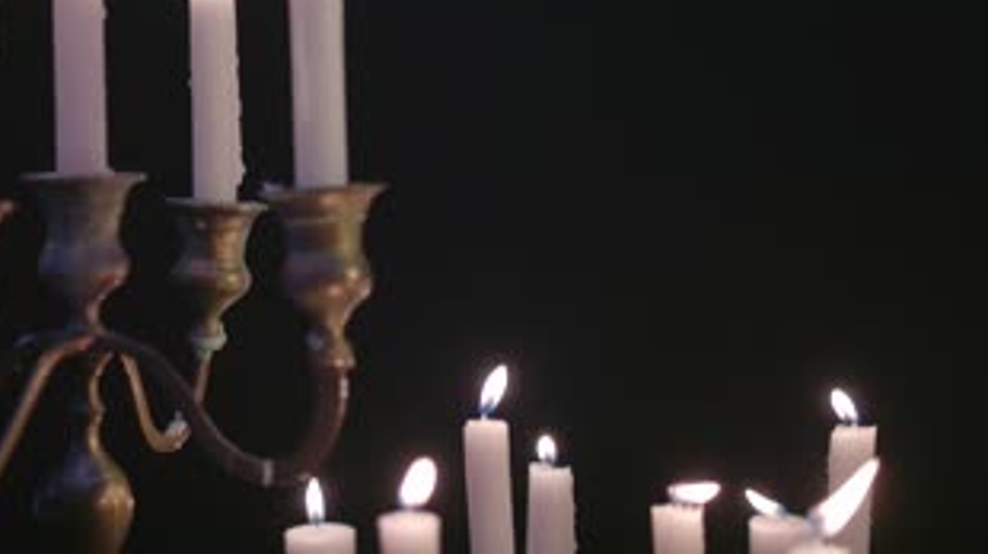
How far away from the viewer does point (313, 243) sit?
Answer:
About 0.937 m.
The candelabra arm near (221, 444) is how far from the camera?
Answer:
About 0.969 m.
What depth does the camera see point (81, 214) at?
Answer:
About 0.963 m.
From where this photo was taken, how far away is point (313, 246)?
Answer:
About 0.937 m.
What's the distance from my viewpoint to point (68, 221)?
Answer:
About 0.963 m.
